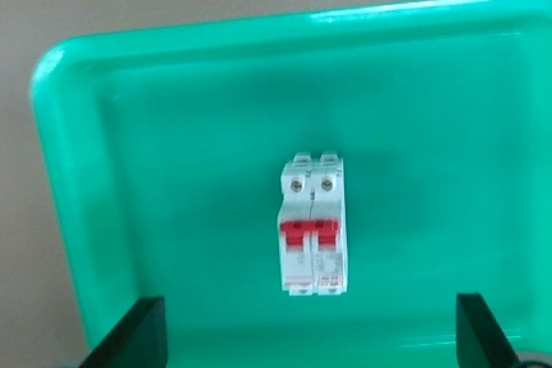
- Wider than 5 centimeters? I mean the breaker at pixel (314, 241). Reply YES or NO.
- NO.
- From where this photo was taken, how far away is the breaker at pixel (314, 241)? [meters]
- 0.273 meters.
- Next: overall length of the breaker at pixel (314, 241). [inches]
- 3.3 inches.
